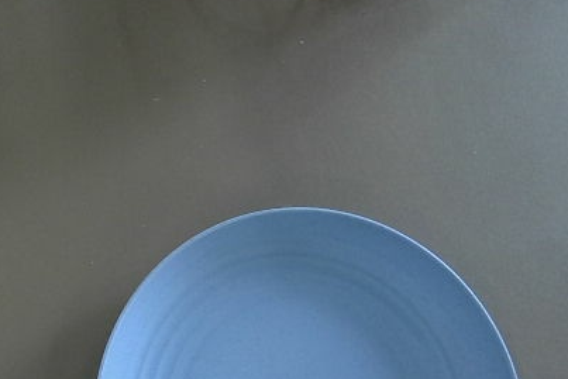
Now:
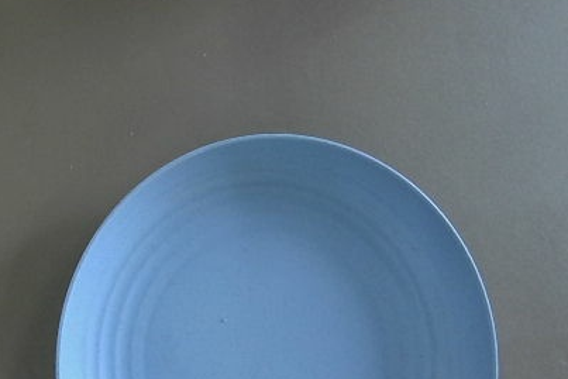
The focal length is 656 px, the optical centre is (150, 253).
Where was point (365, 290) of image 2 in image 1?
[383, 344]
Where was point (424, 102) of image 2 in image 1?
[414, 159]
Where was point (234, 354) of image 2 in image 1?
out of view
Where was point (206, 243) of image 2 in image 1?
[224, 316]
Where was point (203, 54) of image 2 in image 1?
[200, 145]
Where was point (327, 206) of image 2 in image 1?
[334, 268]
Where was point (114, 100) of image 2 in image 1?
[125, 197]
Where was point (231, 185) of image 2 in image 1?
[240, 260]
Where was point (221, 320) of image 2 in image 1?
out of view
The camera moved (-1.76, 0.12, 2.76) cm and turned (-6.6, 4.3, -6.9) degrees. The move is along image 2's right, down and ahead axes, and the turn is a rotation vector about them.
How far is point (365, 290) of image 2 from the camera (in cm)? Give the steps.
In image 1: (383, 344)
Lens distortion: small
Without the rotation = (383, 344) rotated by (6.6, -4.3, 6.9) degrees = (319, 290)
Disparity in x = 319 − 365 = -46 px
Pixels from centre = 319 − 150 = 169 px
Depth = (focal length × move right − pixels from centre × move ahead) ÷ disparity = (656 × (-1.76) − 169 × 2.76) ÷ (-46) = (-1154.56 − 466.44) ÷ (-46) = -1621 ÷ (-46) = 35.2 cm
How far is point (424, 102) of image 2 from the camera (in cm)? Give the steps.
In image 1: (414, 159)
Lens distortion: small
Without the rotation = (414, 159) rotated by (6.6, -4.3, 6.9) degrees = (377, 114)
Disparity in x = 377 − 424 = -47 px
Pixels from centre = 377 − 150 = 227 px
Depth = (focal length × move right − pixels from centre × move ahead) ÷ disparity = (656 × (-1.76) − 227 × 2.76) ÷ (-47) = (-1154.56 − 626.52) ÷ (-47) = -1781.08 ÷ (-47) = 37.9 cm
